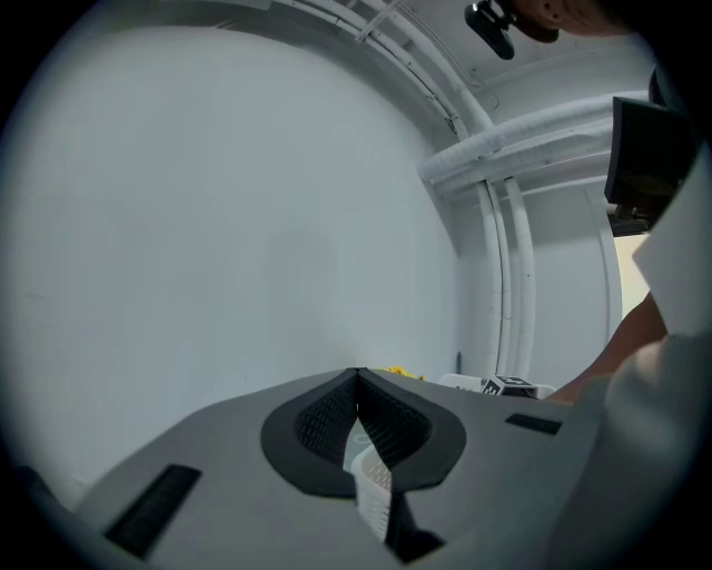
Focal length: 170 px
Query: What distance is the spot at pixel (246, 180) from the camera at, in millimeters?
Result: 380 mm.
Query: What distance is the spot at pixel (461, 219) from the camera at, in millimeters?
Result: 1215 mm.
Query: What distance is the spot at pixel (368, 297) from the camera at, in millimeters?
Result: 620 mm.
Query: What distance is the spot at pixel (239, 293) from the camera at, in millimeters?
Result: 373 mm.
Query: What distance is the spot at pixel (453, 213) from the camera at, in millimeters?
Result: 1236 mm.
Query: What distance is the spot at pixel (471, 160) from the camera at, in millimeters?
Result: 742 mm.
